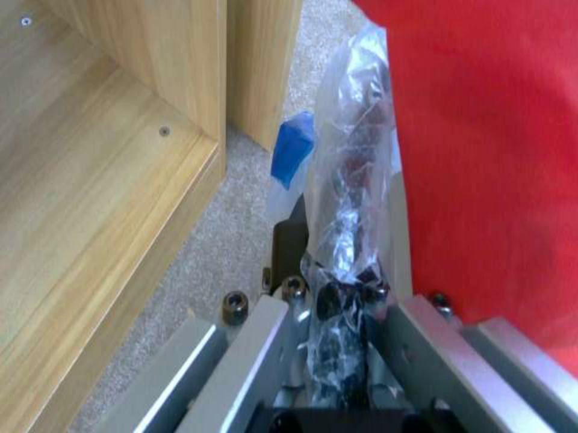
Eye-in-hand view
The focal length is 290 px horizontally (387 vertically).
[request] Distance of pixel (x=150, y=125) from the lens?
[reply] Approximately 428 mm.
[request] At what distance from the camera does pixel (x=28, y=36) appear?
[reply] Approximately 432 mm.
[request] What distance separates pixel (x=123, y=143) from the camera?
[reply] Approximately 408 mm.
